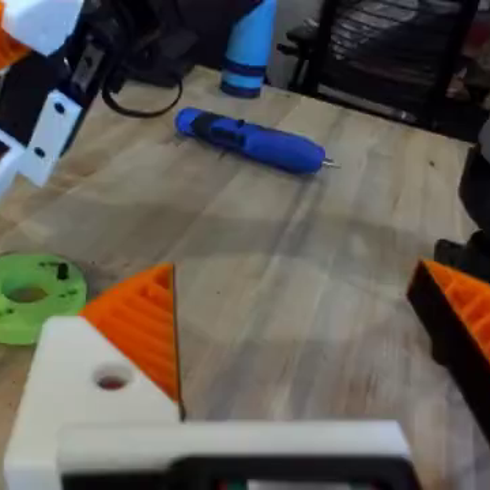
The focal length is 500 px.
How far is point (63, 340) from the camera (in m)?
0.119
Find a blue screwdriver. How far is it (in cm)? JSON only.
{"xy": [287, 151], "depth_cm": 64.6}
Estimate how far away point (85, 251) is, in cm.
46.4
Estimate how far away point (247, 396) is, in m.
0.356
